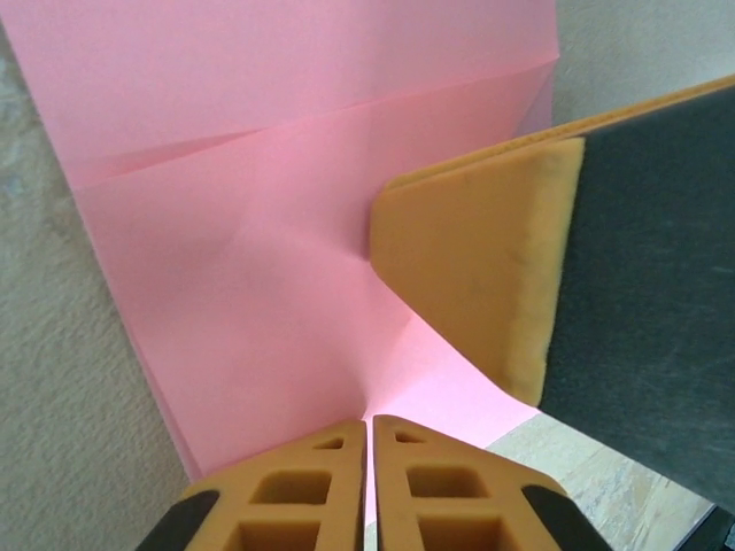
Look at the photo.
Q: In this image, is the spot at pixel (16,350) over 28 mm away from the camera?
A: yes
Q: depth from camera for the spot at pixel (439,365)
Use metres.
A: about 0.11 m
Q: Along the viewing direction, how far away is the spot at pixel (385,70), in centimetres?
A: about 8 cm
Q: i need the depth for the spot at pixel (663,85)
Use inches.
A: about 5 in
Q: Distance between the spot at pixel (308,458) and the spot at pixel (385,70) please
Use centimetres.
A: about 7 cm
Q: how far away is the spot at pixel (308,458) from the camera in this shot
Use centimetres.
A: about 7 cm
